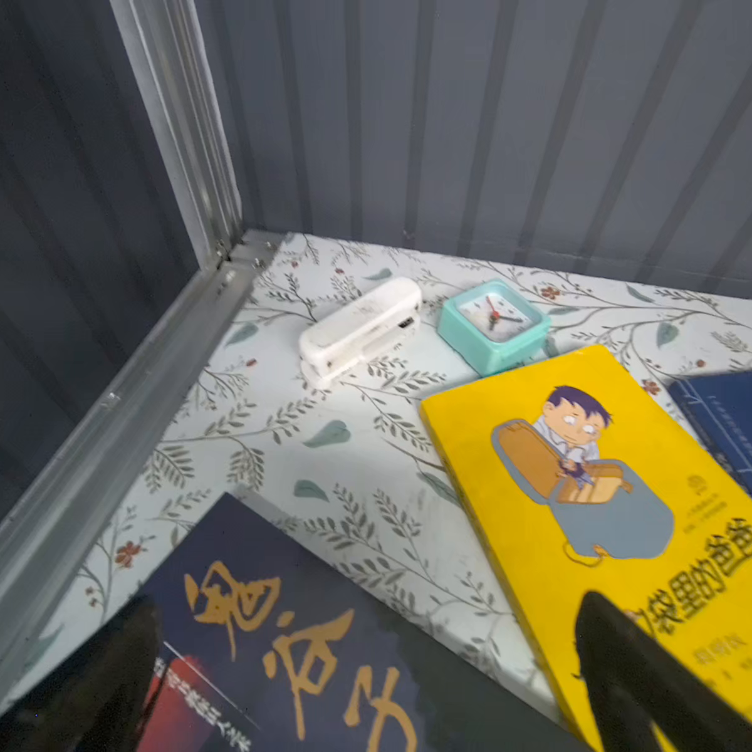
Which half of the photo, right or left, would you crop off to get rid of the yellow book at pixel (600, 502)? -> right
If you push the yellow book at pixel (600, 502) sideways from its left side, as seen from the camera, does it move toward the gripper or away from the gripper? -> away from the gripper
